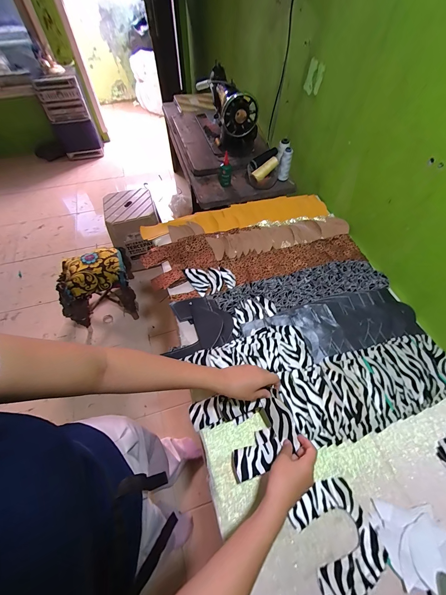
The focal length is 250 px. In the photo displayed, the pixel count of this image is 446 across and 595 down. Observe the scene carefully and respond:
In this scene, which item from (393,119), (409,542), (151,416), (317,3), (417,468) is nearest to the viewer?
(409,542)

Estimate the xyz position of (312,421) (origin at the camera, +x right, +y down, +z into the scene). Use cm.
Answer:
(18.4, 25.4, 50.5)

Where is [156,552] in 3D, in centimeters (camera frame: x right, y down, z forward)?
(-12.4, 47.6, 46.2)

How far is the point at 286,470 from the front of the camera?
0.392m

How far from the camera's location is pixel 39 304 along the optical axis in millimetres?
1584

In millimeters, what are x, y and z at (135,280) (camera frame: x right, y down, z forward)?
(-578, -110, 1641)

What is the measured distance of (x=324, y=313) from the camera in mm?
630

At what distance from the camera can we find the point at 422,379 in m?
0.559

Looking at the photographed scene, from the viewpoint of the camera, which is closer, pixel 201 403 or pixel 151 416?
pixel 201 403

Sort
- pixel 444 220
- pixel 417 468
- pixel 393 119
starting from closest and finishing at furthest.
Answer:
pixel 417 468, pixel 444 220, pixel 393 119

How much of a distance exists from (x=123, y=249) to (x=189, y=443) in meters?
1.117

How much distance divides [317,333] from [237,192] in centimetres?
64.5

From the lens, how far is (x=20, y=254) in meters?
1.799

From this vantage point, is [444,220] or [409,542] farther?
[444,220]

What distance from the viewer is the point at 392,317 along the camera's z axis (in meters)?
0.637

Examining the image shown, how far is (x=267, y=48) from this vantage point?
3.539ft

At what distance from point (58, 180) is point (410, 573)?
307.6cm

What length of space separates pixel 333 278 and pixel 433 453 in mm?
434

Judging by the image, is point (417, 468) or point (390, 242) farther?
point (390, 242)

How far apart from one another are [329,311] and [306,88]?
0.791m

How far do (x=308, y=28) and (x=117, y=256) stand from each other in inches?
45.71

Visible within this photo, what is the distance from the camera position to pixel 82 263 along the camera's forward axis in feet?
4.085

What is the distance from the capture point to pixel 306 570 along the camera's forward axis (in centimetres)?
40.3
